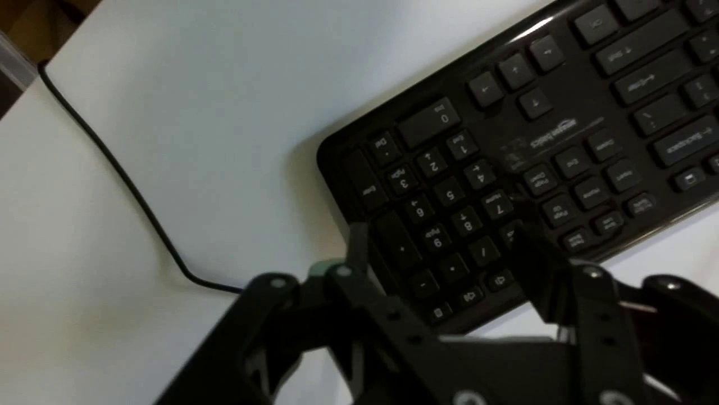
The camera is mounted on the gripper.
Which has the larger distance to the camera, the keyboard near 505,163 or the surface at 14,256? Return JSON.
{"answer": "surface at 14,256"}

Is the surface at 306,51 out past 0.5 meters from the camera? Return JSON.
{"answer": false}

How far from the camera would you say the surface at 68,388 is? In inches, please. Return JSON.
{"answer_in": 11.0}

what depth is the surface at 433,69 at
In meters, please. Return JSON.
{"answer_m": 0.247}

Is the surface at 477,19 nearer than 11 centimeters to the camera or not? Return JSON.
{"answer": false}

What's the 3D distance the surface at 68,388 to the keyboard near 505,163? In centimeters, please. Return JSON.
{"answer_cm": 31.9}

